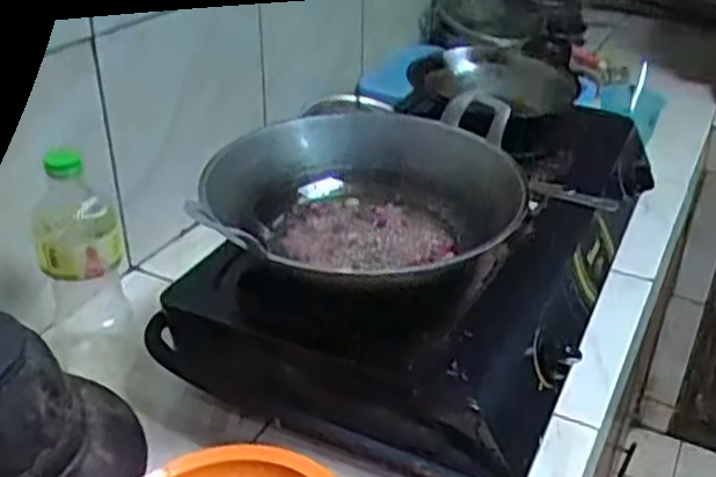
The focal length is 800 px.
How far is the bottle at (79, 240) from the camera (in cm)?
76.7
